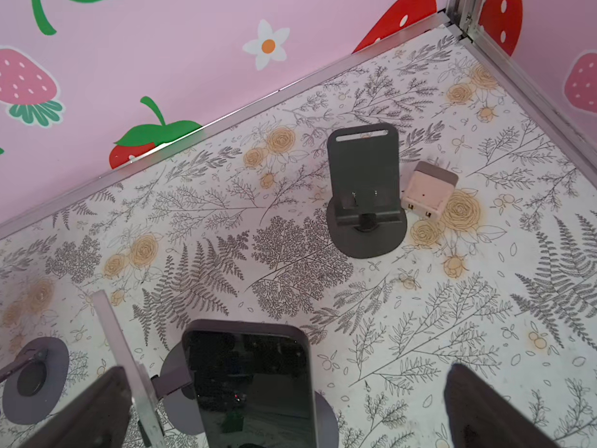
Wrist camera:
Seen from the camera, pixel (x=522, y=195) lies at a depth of 330 mm.
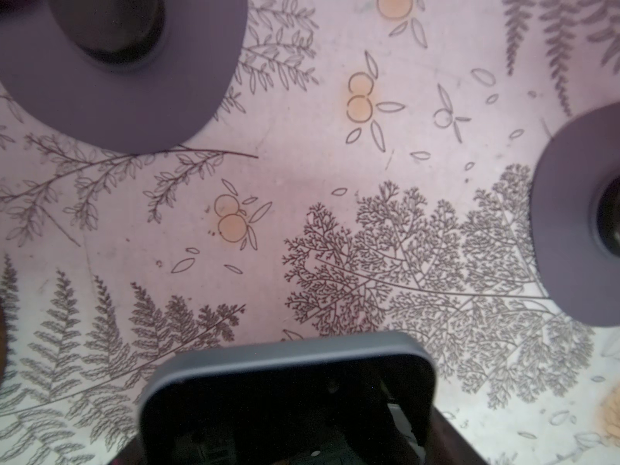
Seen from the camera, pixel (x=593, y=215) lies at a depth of 108 mm.
